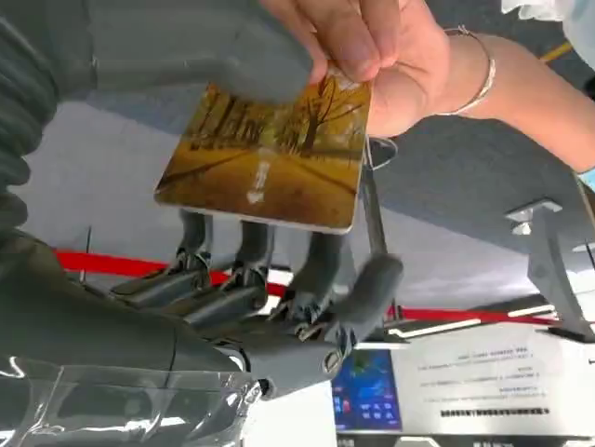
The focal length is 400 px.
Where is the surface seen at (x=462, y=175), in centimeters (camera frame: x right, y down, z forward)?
(101.4, -29.4, 245.5)

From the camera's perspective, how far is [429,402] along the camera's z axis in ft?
24.537

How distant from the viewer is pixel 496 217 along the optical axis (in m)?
3.160

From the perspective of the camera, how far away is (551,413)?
608.1 cm

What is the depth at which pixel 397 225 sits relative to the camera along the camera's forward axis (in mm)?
3170

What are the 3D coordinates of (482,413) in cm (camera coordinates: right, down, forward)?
(317.9, 326.3, 677.4)

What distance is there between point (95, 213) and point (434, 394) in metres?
7.028

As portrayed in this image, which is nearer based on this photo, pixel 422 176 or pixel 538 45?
pixel 538 45

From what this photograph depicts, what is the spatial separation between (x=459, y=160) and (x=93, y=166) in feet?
6.495

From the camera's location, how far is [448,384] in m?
7.284

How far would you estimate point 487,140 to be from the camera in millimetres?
2112

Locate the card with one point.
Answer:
(271, 158)

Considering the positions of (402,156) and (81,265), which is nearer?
(81,265)

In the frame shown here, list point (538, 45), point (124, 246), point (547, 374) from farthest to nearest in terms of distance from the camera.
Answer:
point (547, 374) > point (124, 246) > point (538, 45)

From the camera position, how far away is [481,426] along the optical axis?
6747 millimetres

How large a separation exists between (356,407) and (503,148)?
7.709 meters

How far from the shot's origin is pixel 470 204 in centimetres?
288.7

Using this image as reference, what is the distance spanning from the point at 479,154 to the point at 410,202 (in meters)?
0.627
